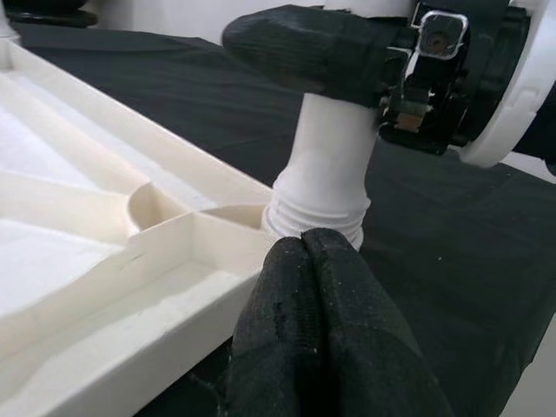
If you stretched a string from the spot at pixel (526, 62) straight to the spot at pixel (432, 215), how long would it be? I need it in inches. About 9.0 inches, straight-line.
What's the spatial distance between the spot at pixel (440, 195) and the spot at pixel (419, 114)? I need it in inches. About 10.4 inches, straight-line.
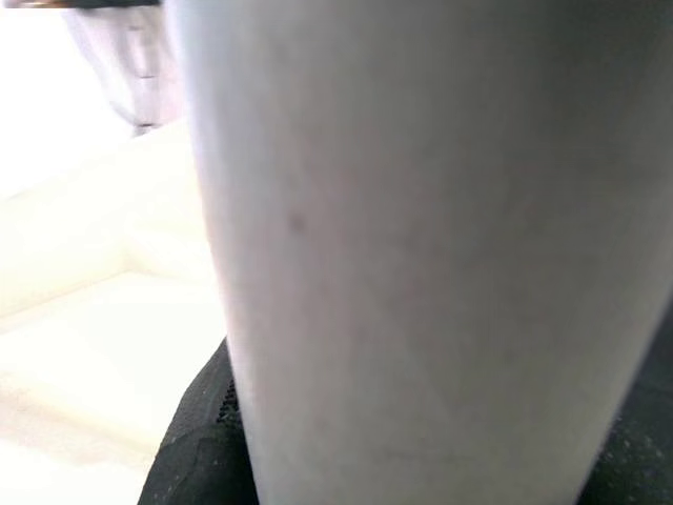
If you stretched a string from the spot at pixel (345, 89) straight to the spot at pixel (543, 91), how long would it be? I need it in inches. About 0.7 inches, straight-line.
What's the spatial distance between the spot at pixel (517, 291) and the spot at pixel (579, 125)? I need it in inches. About 0.7 inches, straight-line.
